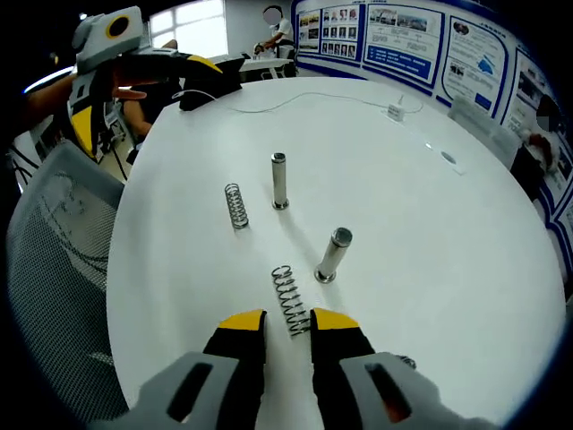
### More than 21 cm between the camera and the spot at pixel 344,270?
no

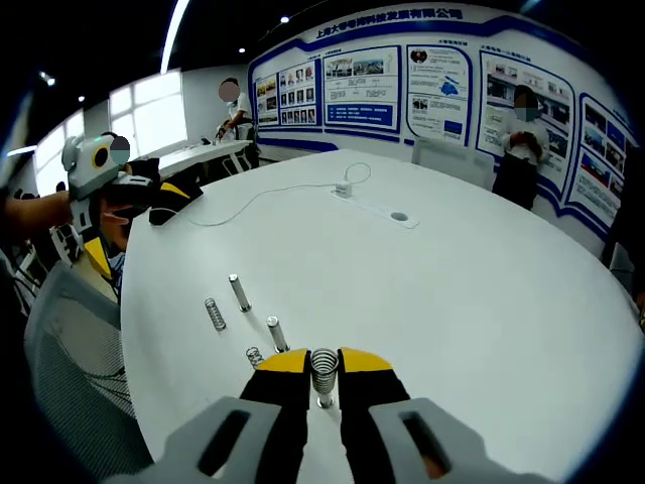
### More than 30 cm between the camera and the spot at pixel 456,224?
yes

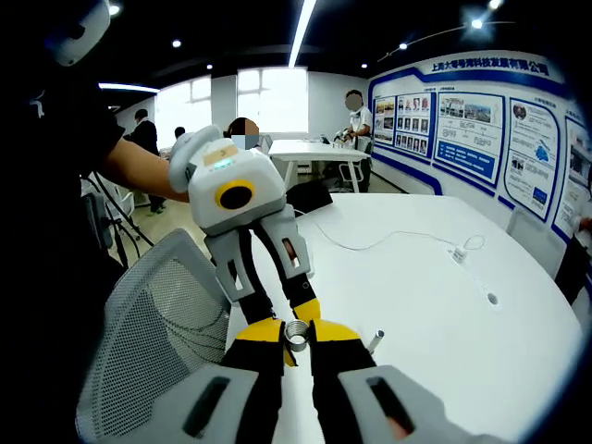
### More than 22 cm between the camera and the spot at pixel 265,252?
yes

